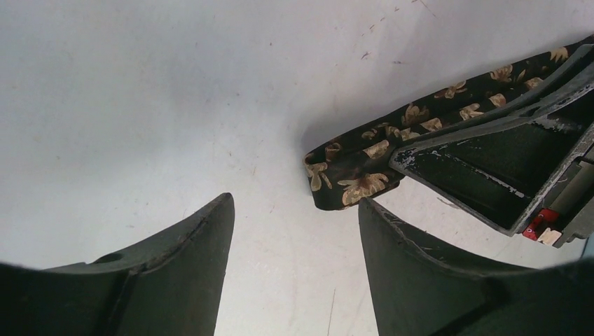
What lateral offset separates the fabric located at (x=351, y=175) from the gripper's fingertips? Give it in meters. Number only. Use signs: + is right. 0.037
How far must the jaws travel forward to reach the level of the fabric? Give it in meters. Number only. 0.038
